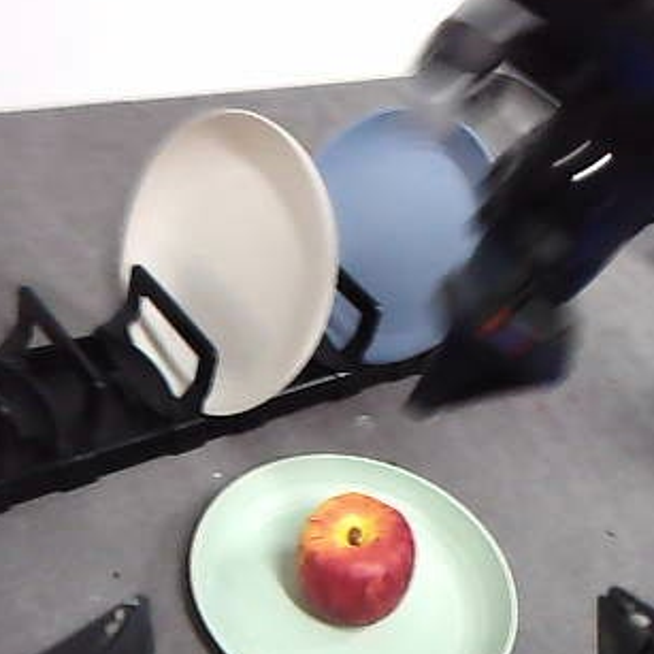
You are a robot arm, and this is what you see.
Could you tell me whether the apple at 354,557 would fit into a gap 100 millimeters wide?
Yes.
Estimate the true distance between the plate at 437,644 and the rack at 1,418. Use millimetres.
Approximately 307 millimeters.
Let me know the depth of the rack at 1,418. Use millimetres.
Approximately 611 millimeters.
Give me the range from the camera to the plate at 437,644. Use millimetres.
About 583 millimeters.
